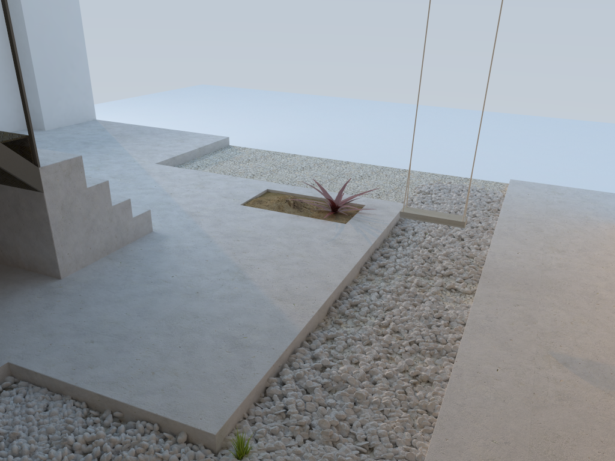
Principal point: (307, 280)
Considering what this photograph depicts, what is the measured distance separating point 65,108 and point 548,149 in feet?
29.1

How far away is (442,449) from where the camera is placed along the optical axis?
2.27 metres

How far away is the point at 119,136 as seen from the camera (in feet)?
23.3

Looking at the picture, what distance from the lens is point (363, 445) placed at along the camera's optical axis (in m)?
2.34

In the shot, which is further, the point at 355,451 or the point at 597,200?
the point at 597,200

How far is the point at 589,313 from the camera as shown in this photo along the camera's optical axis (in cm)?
337

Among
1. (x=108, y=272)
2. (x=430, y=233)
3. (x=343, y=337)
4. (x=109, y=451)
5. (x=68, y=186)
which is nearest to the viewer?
(x=109, y=451)

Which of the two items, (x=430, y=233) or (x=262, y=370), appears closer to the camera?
(x=262, y=370)

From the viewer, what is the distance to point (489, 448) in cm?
229

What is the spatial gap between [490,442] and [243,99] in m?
14.4

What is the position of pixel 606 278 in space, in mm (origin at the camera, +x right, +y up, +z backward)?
(2161, 17, -3835)

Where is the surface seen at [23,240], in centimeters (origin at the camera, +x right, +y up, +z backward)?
(-182, 26, -341)

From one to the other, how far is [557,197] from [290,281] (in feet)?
11.5

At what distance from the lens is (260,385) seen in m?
2.58

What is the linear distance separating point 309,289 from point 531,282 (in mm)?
1606

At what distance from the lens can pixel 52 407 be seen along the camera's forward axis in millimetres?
2464

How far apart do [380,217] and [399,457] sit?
2740 mm

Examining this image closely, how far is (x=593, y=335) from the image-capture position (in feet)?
10.3

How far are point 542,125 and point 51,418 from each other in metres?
13.5

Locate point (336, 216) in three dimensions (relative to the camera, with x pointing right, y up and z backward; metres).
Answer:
(0.26, 0.57, -4.70)

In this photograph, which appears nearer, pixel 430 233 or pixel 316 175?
pixel 430 233

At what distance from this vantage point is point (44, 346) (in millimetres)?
2760

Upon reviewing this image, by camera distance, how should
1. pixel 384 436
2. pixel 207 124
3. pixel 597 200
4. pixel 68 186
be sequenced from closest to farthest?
pixel 384 436 < pixel 68 186 < pixel 597 200 < pixel 207 124
